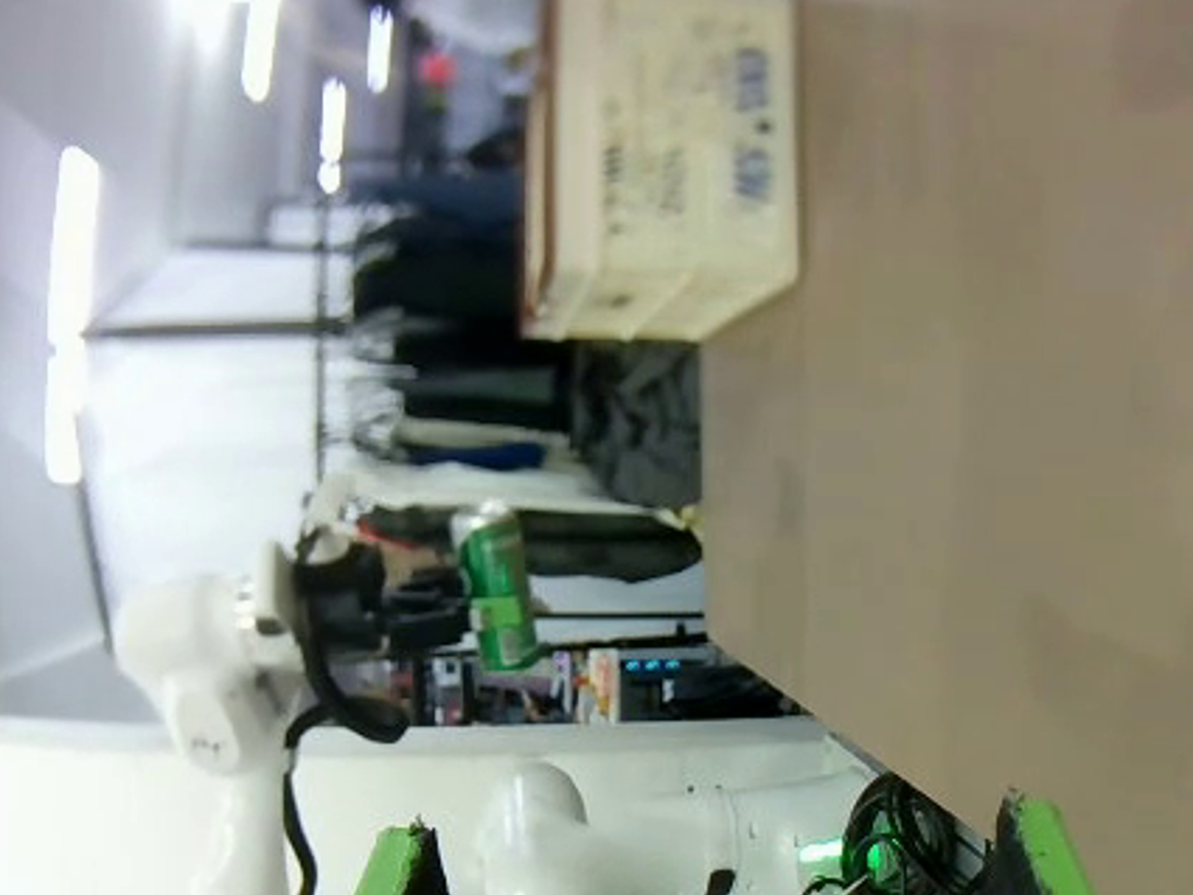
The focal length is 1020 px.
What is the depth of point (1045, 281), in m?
0.44
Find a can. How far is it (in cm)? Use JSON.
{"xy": [487, 537], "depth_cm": 79.1}
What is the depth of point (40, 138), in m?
2.28
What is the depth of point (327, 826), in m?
1.87
